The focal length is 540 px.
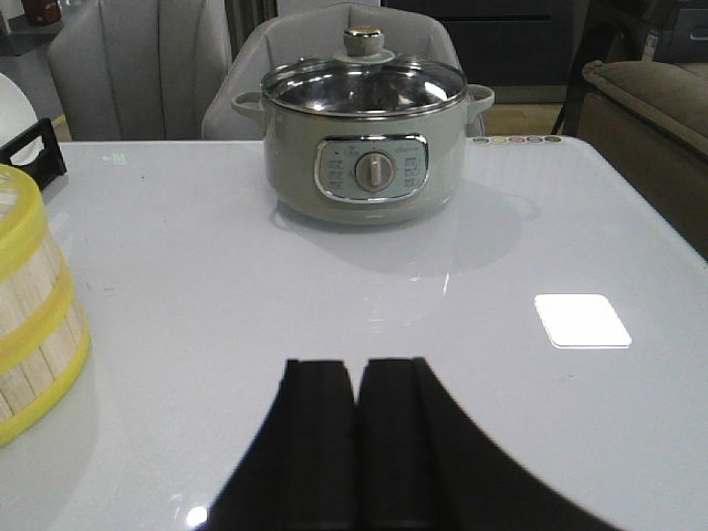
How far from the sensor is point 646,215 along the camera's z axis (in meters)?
0.66

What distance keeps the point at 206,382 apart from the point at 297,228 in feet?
0.81

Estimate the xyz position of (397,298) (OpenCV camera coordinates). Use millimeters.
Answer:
(45, 43, 519)

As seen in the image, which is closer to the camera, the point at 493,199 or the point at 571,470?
the point at 571,470

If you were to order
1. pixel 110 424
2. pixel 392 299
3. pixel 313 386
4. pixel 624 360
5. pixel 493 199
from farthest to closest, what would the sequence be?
1. pixel 493 199
2. pixel 392 299
3. pixel 624 360
4. pixel 110 424
5. pixel 313 386

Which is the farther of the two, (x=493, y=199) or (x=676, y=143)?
(x=676, y=143)

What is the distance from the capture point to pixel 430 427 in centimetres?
9.1

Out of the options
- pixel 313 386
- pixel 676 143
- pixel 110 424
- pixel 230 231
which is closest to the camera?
pixel 313 386

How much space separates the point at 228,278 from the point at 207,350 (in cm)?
10.5

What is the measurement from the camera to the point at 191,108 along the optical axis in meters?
1.42

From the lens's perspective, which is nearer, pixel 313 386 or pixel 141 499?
pixel 313 386

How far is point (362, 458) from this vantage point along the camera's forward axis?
0.295 feet

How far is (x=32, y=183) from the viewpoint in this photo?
42.0 centimetres

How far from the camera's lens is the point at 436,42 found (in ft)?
3.09

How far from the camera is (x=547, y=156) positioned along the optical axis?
2.643 ft

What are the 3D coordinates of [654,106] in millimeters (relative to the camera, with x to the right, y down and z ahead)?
(733, -352, 1326)

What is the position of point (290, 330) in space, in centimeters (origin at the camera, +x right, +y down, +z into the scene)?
(-5.3, 6.8, 47.9)

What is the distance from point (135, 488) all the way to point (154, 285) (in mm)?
228

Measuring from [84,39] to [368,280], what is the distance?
1.20 m

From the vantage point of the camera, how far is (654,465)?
369 mm

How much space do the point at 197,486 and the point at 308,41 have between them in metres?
0.80

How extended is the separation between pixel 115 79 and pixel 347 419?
1.55m

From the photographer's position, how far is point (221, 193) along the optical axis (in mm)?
716
